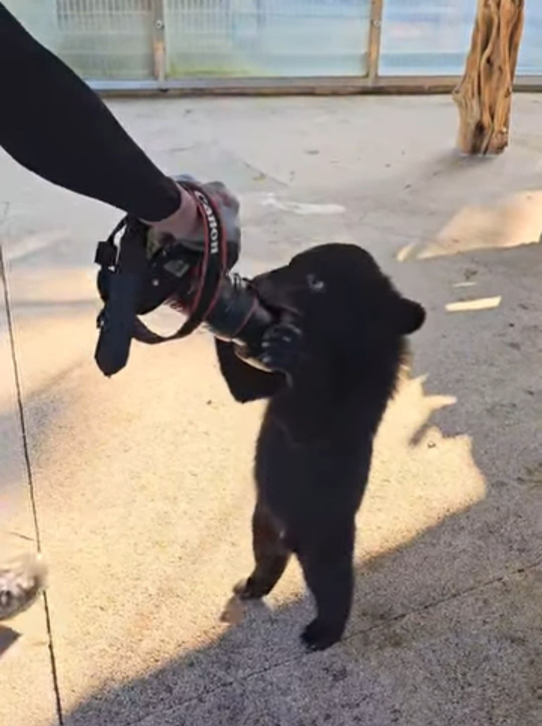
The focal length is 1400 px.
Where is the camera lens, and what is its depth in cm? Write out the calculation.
Pixel: (239, 314)
Endpoints: (224, 278), (255, 351)
Size in pixels = √((255 − 224)² + (351 − 278)²) = 79 px
Physical size ≈ 9.9 cm
Depth = focal length × physical size ÷ size in pixels = 1400 × 9.9 ÷ 79 = 175.4 cm
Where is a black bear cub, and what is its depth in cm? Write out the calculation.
Pixel: (321, 421)
Endpoints: (307, 644), (342, 247)
Size in pixels = √((342 − 307)² + (644 − 247)²) = 399 px
Physical size ≈ 58.5 cm
Depth = focal length × physical size ÷ size in pixels = 1400 × 58.5 ÷ 399 = 205.3 cm
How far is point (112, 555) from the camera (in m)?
2.378
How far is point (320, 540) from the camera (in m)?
2.061
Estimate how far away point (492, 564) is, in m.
2.372
